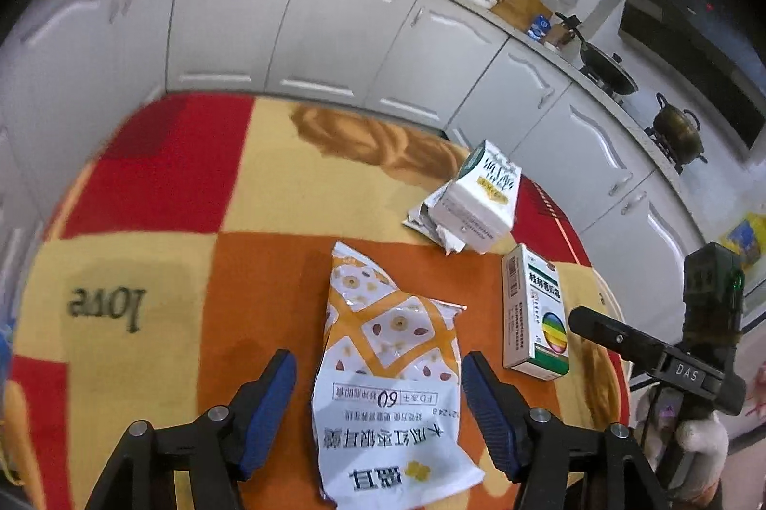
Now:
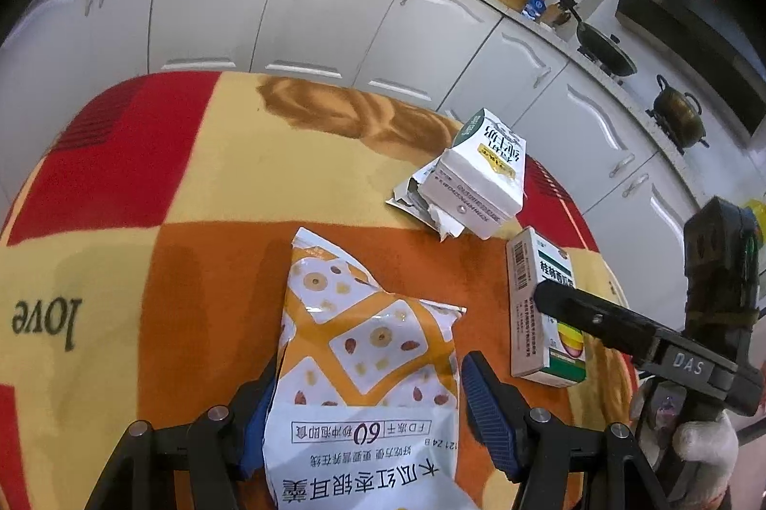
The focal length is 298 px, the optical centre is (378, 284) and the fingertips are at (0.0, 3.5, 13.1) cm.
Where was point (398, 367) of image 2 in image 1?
[412, 348]
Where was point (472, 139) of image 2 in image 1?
[473, 172]
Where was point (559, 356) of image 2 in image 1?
[543, 350]
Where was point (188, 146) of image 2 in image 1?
[234, 166]
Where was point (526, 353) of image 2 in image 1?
[515, 347]
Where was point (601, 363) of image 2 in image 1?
[588, 363]
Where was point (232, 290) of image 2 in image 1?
[282, 288]
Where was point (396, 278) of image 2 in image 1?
[411, 282]
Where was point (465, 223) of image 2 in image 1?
[466, 241]
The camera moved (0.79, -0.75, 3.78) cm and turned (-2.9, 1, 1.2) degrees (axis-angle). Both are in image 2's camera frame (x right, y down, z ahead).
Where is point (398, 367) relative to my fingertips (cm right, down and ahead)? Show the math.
In image 1: (412, 348)
Lens distortion: small
Corrected for the turn = (412, 348) rotated by (2.9, -1, -1.2) degrees = (408, 332)
Disparity in y = 332 - 367 = -35 px
Pixels from centre = 332 - 284 = 48 px
Depth = (focal length * move down - pixels from centre * move ahead) / disparity = (298 * (-0.75) - 48 * 3.78) / (-35) = (-223.5 - 181.44) / (-35) = -404.94 / (-35) = 11.6 cm
Right of the camera = (x - centre x) * depth / focal length = (398 - 378) * 11.6 / 298 = 0.8 cm
Down from the camera = (y - centre y) * depth / focal length = (367 - 284) * 11.6 / 298 = 3.2 cm
Offset = (right, down, depth) - fingertips = (0.8, 3.2, 11.6) - (0.0, 3.5, 13.1) = (0.8, -0.3, -1.5) cm
Would the fingertips close on that exact spot? yes
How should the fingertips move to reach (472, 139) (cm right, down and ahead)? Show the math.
In image 1: (473, 172)
Lens distortion: too large to triangulate
Depth ~ 14.5 cm
Right of the camera ~ 5.3 cm
Down from the camera ~ -8.1 cm
Offset = (right, down, depth) - fingertips = (5.3, -8.1, 14.5) - (0.0, 3.5, 13.1) = (5.3, -11.6, 1.4) cm
Would the fingertips close on that exact spot? no
